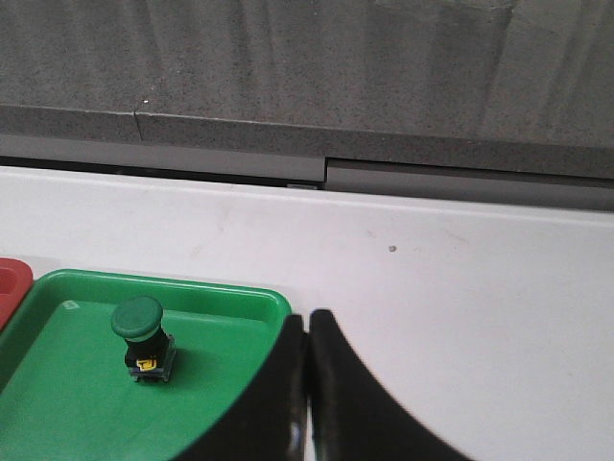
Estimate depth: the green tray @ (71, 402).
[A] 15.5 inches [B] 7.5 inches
A
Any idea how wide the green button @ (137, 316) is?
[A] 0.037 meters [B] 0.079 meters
A
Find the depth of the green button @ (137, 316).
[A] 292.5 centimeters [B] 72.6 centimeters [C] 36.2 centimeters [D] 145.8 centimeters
C
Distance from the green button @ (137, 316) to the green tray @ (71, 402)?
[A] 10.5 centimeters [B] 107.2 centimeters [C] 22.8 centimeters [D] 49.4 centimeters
A
